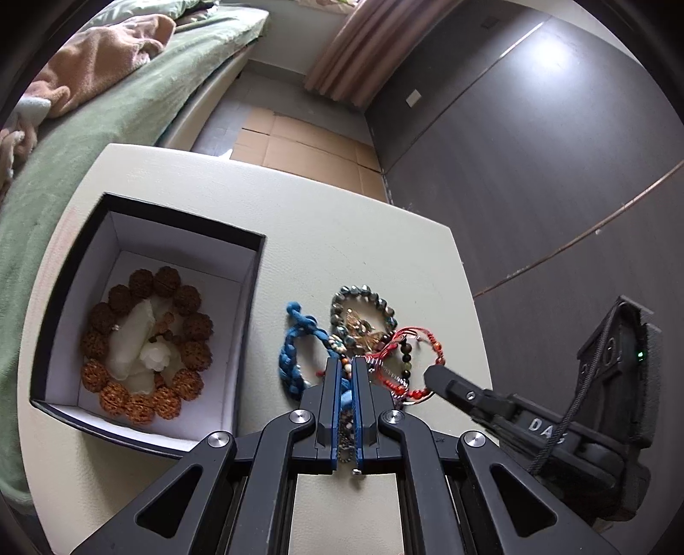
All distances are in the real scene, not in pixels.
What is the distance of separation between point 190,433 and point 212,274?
0.336 ft

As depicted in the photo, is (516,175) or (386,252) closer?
(386,252)

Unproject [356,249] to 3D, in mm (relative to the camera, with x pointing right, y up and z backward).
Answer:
(11, 45, -244)

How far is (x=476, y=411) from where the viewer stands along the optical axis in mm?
123

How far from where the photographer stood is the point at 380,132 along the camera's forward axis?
121.4cm

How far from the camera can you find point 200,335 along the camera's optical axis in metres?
0.134

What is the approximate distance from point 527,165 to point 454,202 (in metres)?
0.285

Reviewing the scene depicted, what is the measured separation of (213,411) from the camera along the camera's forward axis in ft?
0.425

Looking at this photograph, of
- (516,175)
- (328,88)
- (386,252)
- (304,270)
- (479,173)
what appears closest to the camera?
(304,270)

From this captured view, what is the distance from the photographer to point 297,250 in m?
0.210

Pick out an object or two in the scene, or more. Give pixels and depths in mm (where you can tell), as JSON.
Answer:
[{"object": "black box", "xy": [252, 299]}, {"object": "cream tabletop", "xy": [342, 239], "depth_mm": 240}, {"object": "blue braid", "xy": [291, 358], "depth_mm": 166}]

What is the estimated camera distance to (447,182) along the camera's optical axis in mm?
800

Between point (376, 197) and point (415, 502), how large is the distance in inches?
44.11

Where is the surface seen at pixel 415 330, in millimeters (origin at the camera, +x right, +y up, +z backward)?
(66, -31, -239)

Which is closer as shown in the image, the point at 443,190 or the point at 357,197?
the point at 357,197

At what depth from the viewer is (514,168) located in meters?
0.562

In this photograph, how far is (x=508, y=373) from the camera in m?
0.544

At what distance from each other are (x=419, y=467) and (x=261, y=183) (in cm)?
24.1
